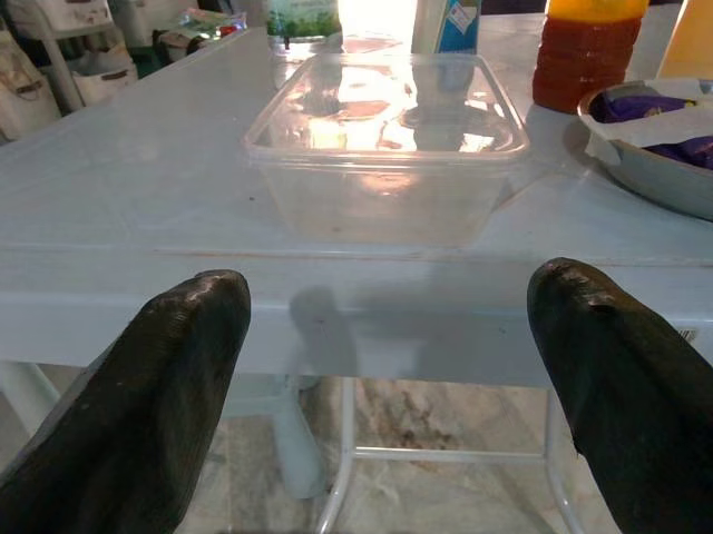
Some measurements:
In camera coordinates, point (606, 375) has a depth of seven centimetres.
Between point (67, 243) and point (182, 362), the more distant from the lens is point (67, 243).
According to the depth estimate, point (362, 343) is eighteen centimetres from the camera.
